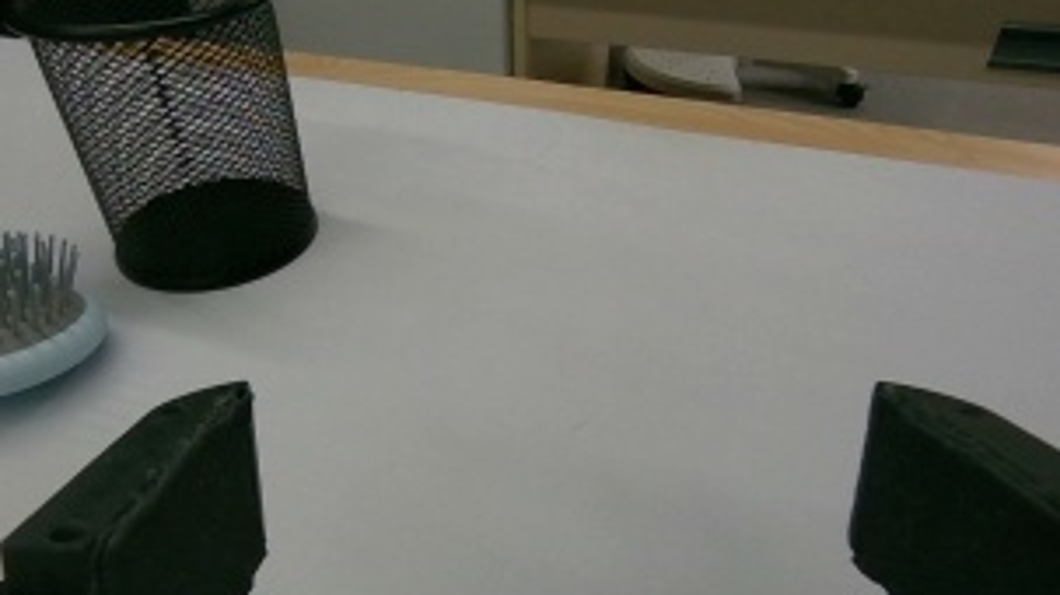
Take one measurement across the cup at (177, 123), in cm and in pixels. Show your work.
True span ≈ 7.5 cm
Edges: (72, 140), (290, 105)
Span in the image = √((290 − 72)² + (140 − 105)²) = 221 px
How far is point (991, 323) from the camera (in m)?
0.259
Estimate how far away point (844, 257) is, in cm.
29.4
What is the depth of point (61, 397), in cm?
24.6
